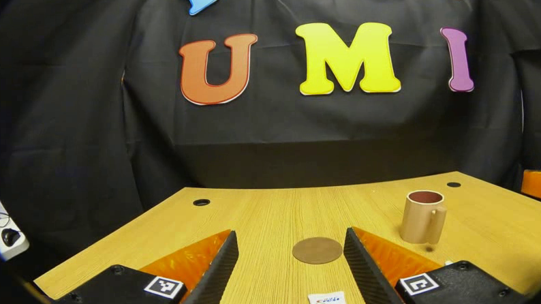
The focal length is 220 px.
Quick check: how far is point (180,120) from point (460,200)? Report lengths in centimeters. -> 89.1 centimeters
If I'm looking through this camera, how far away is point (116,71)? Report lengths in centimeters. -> 57.9 centimeters
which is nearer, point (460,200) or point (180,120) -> point (460,200)
